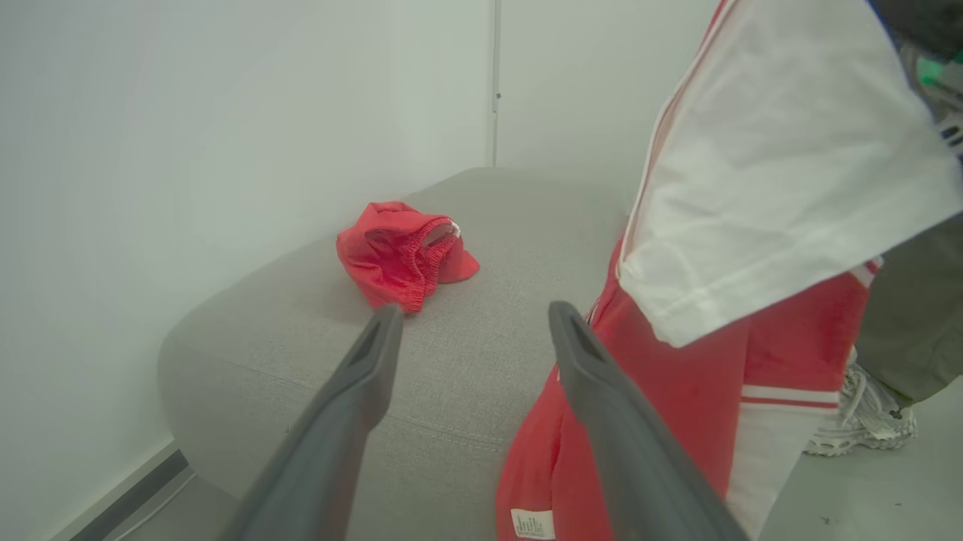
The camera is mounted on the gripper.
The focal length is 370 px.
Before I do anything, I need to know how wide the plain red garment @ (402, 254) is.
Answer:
Roughly 12.7 centimeters
